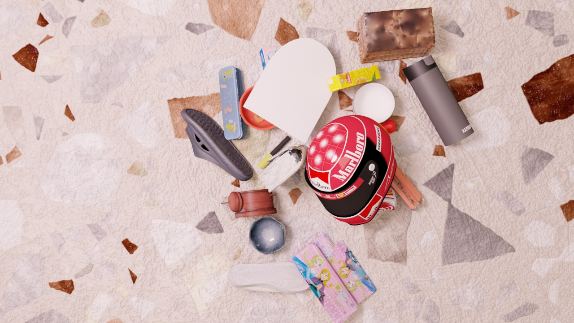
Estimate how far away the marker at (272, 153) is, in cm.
118.9
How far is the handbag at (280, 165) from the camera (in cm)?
110.1
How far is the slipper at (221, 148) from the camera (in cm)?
117.0
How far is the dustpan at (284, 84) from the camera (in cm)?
112.3
